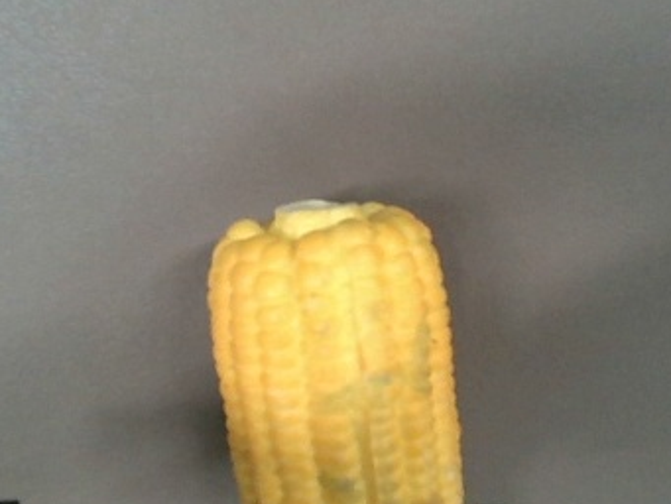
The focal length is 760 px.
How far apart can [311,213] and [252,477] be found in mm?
56

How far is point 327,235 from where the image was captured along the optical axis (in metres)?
0.149

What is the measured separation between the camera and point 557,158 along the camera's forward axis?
0.186 m

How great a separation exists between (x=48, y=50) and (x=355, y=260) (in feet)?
0.298

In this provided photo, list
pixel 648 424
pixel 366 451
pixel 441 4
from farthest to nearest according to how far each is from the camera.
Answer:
pixel 648 424 > pixel 441 4 > pixel 366 451

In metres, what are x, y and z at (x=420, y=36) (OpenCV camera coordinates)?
(0.020, -0.050, 0.178)

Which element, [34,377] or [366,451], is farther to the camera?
[34,377]

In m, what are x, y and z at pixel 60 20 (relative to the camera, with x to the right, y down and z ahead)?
(-0.064, -0.054, 0.174)

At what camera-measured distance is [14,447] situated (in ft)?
0.644

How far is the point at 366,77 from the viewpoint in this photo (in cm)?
18.0

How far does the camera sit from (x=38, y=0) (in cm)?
17.3

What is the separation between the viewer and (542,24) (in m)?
0.179

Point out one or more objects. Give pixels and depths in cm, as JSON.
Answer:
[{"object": "corn", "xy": [343, 441], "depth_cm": 15.0}]

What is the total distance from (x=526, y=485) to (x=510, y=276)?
58 mm

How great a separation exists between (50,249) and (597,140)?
13.6 cm

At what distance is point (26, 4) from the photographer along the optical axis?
0.173 metres

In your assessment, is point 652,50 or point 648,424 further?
point 648,424

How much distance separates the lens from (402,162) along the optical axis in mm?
184
